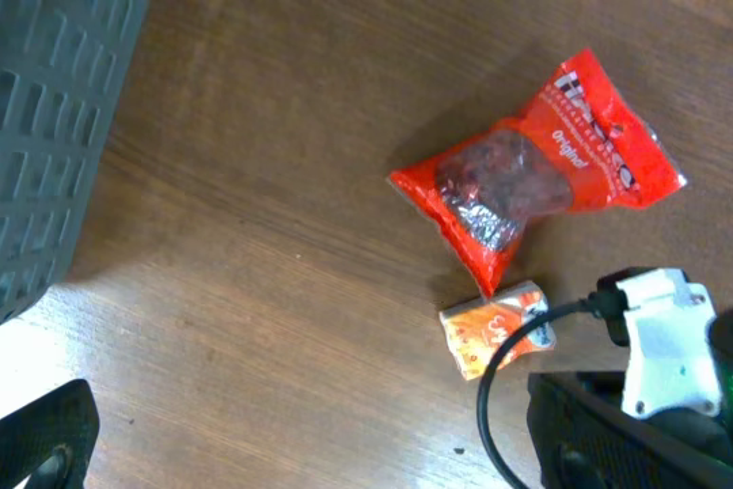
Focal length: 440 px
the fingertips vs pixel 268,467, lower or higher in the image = Higher.
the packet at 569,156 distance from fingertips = 10.9 in.
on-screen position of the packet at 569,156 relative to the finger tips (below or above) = Above.
